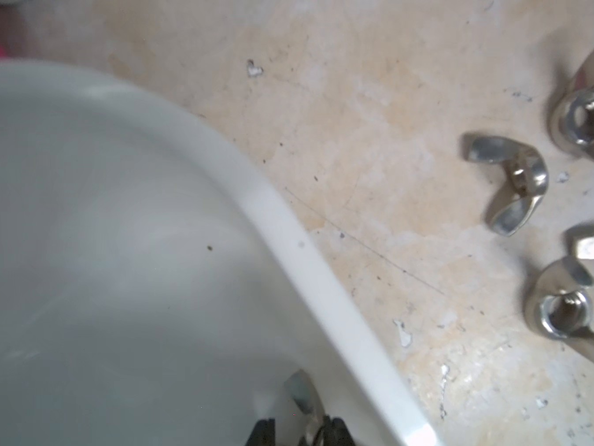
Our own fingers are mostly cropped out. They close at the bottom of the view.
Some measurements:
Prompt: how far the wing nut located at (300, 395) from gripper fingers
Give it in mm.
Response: 12

